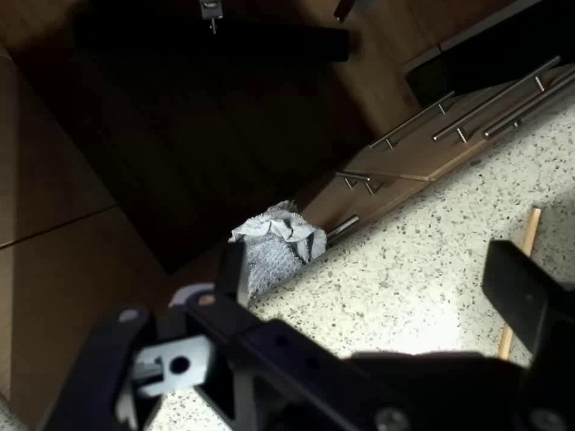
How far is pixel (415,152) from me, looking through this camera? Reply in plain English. In this image, the depth of pixel (415,152) is roughly 637 millimetres.
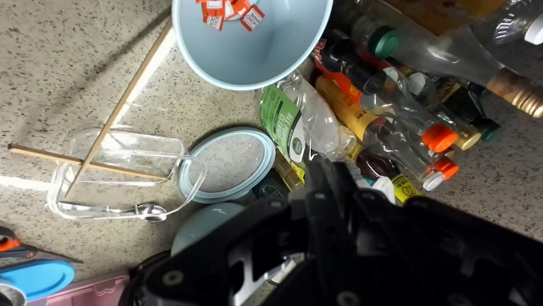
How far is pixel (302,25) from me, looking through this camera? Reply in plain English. In this image, the depth of pixel (302,25) is roughly 391 millimetres.
